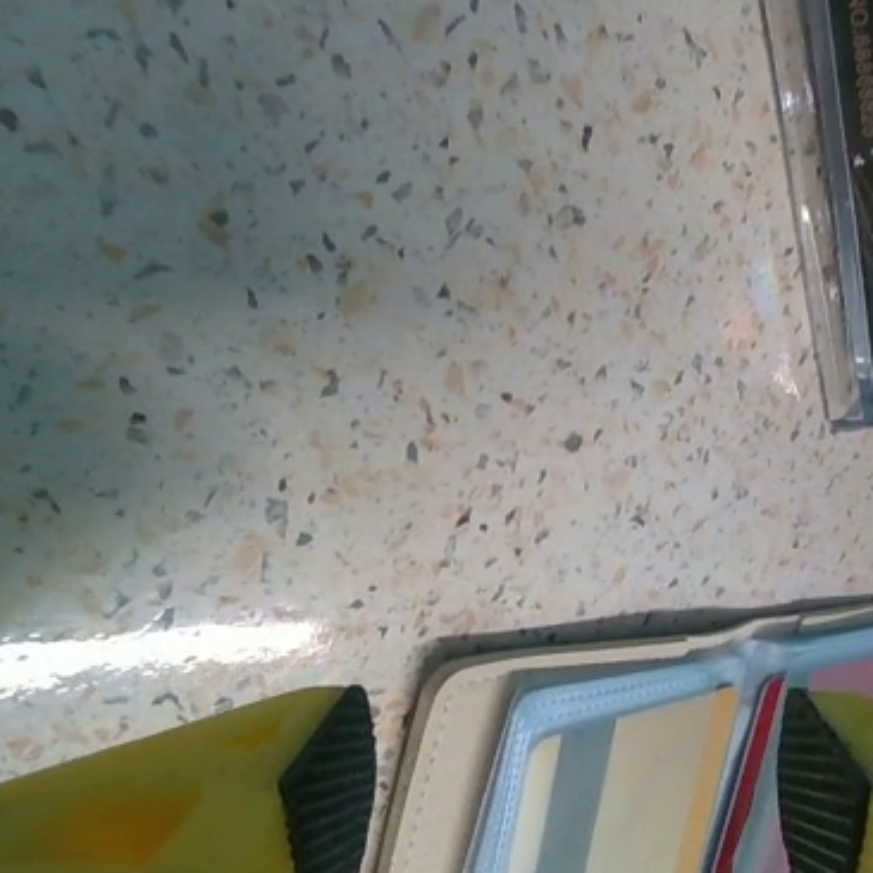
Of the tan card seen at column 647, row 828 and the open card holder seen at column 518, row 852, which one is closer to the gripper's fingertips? open card holder
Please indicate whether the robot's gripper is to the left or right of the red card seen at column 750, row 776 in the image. left
